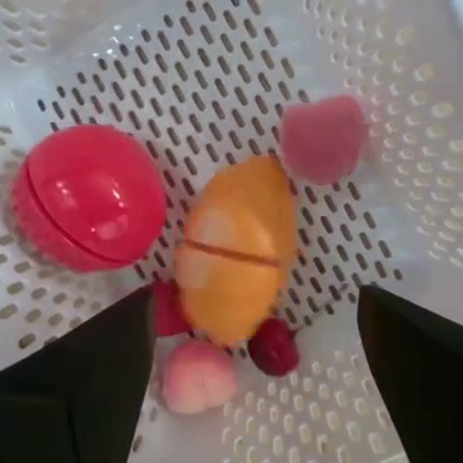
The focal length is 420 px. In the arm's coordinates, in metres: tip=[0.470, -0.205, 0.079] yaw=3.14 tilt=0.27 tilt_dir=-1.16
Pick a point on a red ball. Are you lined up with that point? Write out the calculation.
Red ball: pixel (84, 197)
Spot straight below the gripper: (266, 271)
Gap right in the image ≈ -0.058 m
Gap up in the image ≈ 0.027 m
Image right, in the arm's axes = (cos(yaw), sin(yaw)) = (cos(3.14), sin(3.14)) = (-1.000, 0.002)
Image up, in the arm's axes = (-sin(yaw), cos(yaw)) = (-0.002, -1.000)
Move = gap right · image right + gap up · image up = -0.058 · (-1.000, 0.002) + 0.027 · (-0.002, -1.000) = (0.058, -0.027) m
Target = tip + move = (0.470, -0.205) + (0.058, -0.027) = (0.528, -0.232) m
Distance to move = √(0.058² + (-0.027)²) = 0.064 m
Lined up (within 0.02 m)? 0.064 ≥ 0.02, so no
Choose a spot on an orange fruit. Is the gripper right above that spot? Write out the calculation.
Orange fruit: pixel (237, 251)
Spot straight below the gripper: (266, 271)
Gap right in the image ≈ -0.011 m
Gap up in the image ≈ 0.007 m
Image right, in the arm's axes = (cos(yaw), sin(yaw)) = (cos(3.14), sin(3.14)) = (-1.000, 0.002)
Image up, in the arm's axes = (-sin(yaw), cos(yaw)) = (-0.002, -1.000)
Move = gap right · image right + gap up · image up = -0.011 · (-1.000, 0.002) + 0.007 · (-0.002, -1.000) = (0.011, -0.007) m
Target = tip + move = (0.470, -0.205) + (0.011, -0.007) = (0.481, -0.212) m
Distance to move = √(0.011² + (-0.007)²) = 0.013 m
Lined up (within 0.02 m)? 0.013 < 0.02, so yes
